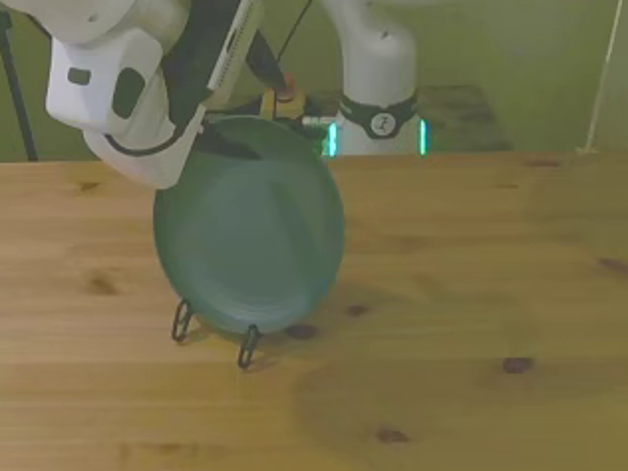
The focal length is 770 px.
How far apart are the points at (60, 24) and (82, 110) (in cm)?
5.7
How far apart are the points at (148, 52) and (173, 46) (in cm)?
3.4
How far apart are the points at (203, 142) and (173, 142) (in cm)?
4.2
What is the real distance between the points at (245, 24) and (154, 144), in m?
0.13
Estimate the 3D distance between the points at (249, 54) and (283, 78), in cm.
4.9
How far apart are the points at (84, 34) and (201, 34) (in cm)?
11.0
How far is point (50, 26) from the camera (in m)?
0.48
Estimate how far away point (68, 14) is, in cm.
46.7
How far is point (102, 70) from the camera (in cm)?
49.6
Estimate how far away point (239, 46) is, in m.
0.62
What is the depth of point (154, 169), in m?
0.56
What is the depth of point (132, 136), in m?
0.53
